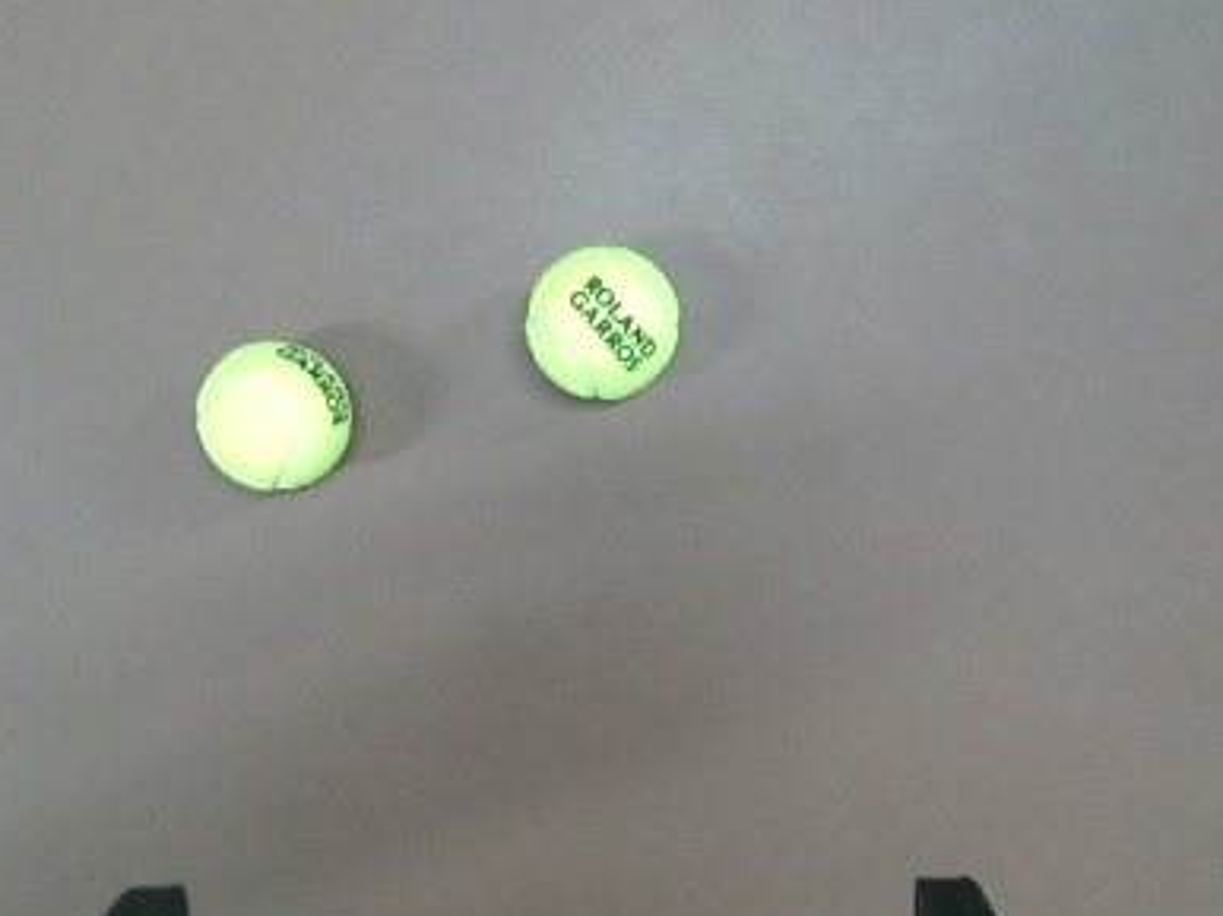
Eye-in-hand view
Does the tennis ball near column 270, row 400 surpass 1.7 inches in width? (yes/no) yes
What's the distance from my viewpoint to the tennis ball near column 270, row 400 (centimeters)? 53.0 centimeters, roughly.
